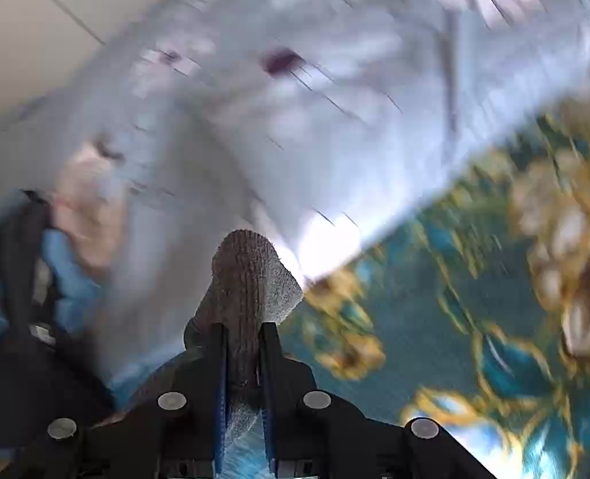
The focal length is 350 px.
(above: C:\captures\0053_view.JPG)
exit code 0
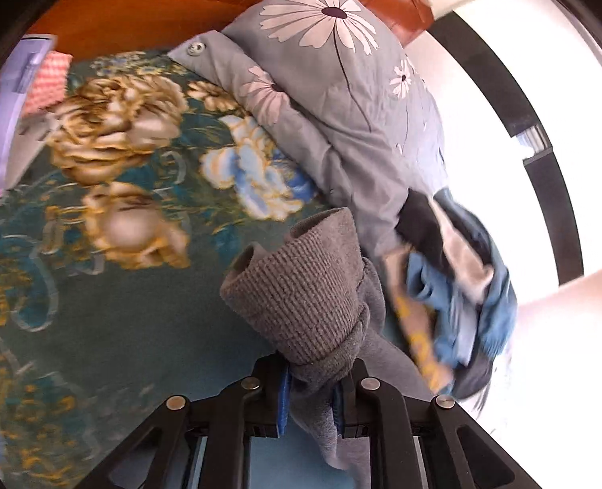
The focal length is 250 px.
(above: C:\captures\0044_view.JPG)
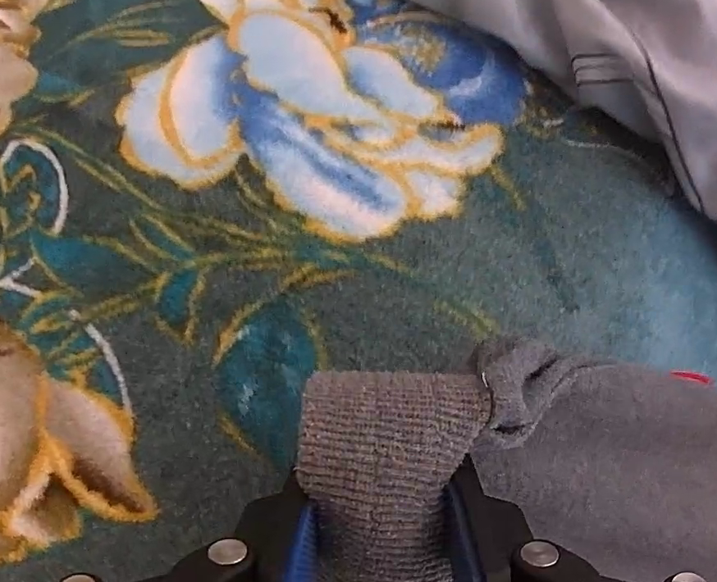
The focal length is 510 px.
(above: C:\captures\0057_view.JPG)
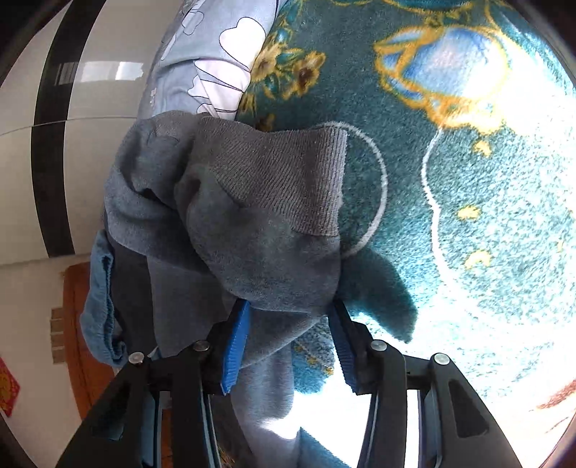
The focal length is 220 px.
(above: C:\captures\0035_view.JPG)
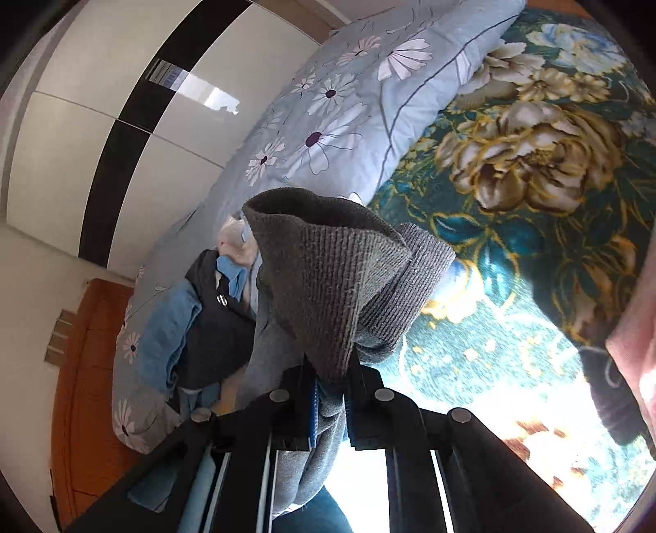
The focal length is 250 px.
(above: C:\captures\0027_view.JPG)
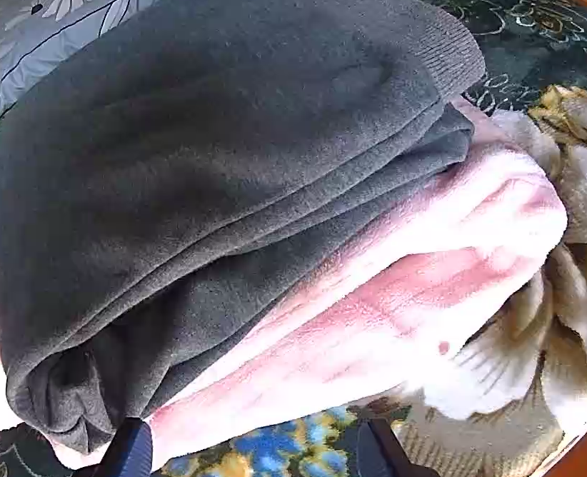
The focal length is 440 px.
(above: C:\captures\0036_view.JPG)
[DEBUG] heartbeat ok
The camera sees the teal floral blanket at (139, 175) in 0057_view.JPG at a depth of 6.6 in.
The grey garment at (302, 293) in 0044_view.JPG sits 3.0 in from the camera.
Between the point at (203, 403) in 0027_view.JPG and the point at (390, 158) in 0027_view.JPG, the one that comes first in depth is the point at (390, 158) in 0027_view.JPG.
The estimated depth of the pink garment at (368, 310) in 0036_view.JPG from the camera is 7.9 in.
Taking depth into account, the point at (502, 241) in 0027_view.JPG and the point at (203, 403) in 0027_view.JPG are 20.6 in apart.
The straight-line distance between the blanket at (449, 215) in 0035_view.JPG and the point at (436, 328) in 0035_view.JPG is 1.7 in.
